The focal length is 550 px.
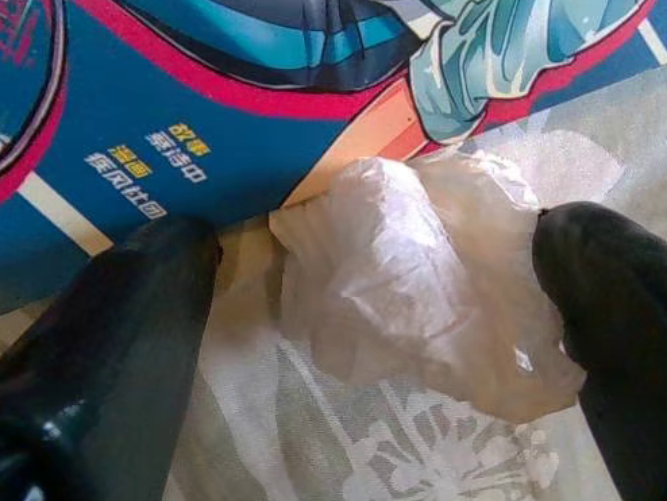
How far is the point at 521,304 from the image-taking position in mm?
87

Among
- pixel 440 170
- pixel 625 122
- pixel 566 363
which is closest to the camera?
pixel 566 363

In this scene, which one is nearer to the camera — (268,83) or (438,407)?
(268,83)

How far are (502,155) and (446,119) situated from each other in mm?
23

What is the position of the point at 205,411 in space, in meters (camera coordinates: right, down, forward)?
(-0.028, 0.035, 0.118)

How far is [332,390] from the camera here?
0.126m

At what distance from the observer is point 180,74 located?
0.085m

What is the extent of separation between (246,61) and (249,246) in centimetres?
3.8

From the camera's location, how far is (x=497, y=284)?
8.9 cm

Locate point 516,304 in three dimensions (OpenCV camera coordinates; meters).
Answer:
(0.030, 0.009, 0.087)

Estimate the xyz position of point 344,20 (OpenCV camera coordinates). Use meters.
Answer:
(0.002, -0.036, 0.088)

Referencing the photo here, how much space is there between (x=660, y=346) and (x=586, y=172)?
76 millimetres

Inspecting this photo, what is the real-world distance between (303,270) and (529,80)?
57 mm

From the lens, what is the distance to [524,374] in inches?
3.23

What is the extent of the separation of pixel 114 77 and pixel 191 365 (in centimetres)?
4.5

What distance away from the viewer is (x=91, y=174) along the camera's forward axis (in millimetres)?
90

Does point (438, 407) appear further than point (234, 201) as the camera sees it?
Yes

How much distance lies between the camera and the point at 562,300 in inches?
3.37

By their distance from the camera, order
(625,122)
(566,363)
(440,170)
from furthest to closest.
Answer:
(625,122)
(440,170)
(566,363)

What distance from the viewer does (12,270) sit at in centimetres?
9.5

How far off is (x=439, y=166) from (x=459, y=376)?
0.139 ft

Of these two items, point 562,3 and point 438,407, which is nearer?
point 562,3

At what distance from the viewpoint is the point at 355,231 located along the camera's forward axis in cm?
8.7
